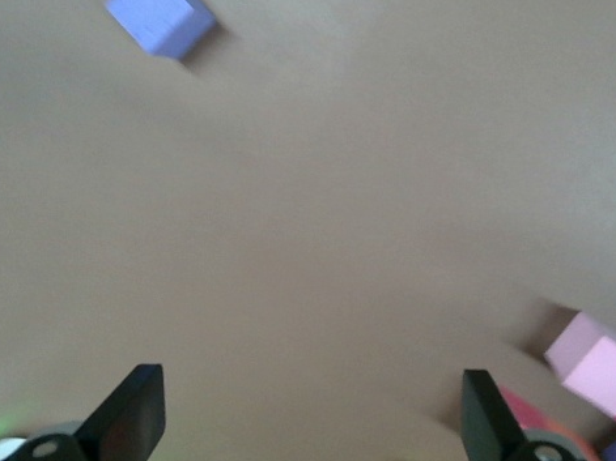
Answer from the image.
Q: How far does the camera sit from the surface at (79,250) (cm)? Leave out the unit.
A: 60.0
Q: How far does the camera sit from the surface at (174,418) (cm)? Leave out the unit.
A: 62.8
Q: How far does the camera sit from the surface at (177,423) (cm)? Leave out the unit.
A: 62.8
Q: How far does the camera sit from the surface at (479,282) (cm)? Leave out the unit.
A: 51.9
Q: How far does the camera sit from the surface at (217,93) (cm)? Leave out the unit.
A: 52.6
